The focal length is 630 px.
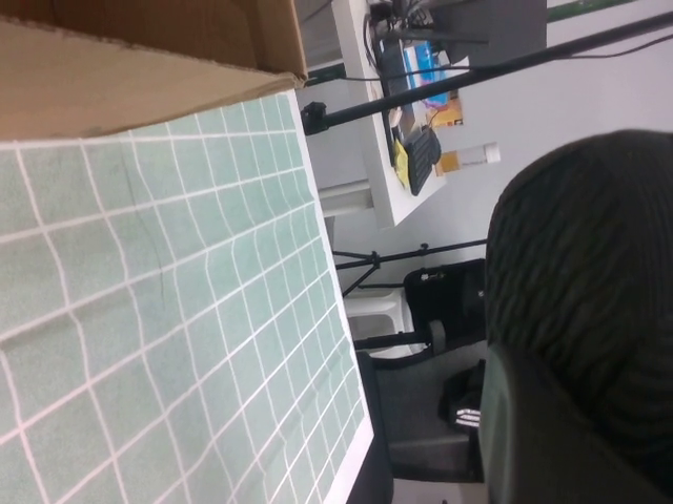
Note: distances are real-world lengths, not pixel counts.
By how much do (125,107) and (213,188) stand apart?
197 mm

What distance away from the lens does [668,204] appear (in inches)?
4.29

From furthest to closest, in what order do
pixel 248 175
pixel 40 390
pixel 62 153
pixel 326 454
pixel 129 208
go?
pixel 326 454
pixel 248 175
pixel 129 208
pixel 62 153
pixel 40 390

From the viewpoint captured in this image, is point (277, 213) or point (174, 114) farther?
point (277, 213)

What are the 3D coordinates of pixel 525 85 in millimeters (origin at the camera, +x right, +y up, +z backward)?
(644, 589, -2141)

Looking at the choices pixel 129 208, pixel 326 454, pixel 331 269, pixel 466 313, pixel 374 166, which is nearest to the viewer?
pixel 129 208

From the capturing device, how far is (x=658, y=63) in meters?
2.027

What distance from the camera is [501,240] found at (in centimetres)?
12.5

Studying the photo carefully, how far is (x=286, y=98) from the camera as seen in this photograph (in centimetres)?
61.6

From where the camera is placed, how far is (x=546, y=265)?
115 millimetres

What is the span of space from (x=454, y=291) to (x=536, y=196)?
79.14 inches

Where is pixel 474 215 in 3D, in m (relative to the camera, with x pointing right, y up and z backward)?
(0.510, 0.163, -2.286)

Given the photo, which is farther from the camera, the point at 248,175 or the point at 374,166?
the point at 374,166

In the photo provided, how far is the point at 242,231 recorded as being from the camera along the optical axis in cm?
47.8

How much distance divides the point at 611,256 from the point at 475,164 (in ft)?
5.699

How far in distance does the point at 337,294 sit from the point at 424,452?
1448 millimetres

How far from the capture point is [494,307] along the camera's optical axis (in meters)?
0.125

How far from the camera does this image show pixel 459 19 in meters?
1.290

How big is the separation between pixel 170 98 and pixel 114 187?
0.108 meters

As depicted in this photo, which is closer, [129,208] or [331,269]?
[129,208]

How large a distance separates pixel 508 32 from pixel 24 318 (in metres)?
1.255

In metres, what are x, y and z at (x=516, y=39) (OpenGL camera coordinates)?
(0.383, 0.463, -1.334)

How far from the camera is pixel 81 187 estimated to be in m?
0.316
